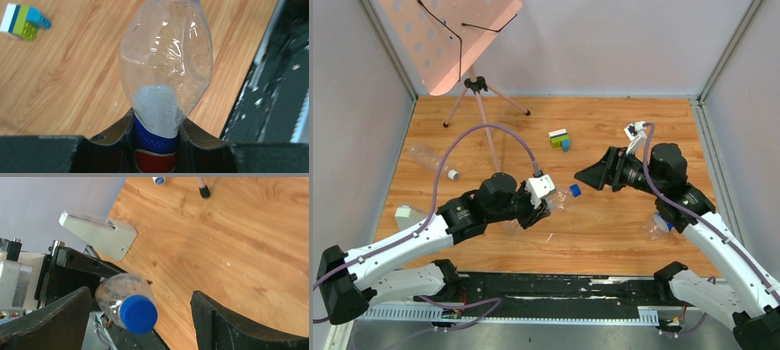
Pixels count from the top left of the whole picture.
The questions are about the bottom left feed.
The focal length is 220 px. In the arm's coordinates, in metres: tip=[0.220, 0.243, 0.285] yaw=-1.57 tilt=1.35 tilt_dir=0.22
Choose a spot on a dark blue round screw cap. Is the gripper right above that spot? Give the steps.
Dark blue round screw cap: at (138, 314)
Going straight down, the gripper lands at: (270, 324)
Gap right in the picture ~ -0.021 m
Gap up in the picture ~ -0.011 m (measured parallel to the ground, though from here the point appears above the landing spot)
Picture right, in the arm's axes = (cos(yaw), sin(yaw)) = (cos(-1.57), sin(-1.57)) = (0.001, -1.000)
Picture up, in the arm's axes = (-sin(yaw), cos(yaw)) = (1.000, 0.001)
Move = gap right * picture right + gap up * picture up = -0.021 * (0.001, -1.000) + (-0.011) * (1.000, 0.001) = (-0.011, 0.021) m
New position = tip + move = (0.220, 0.243) + (-0.011, 0.021) = (0.209, 0.264) m
Distance to move = sqrt((-0.011)**2 + 0.021**2) = 0.024 m
Lined up (within 0.02 m)? 0.024 >= 0.02, so no
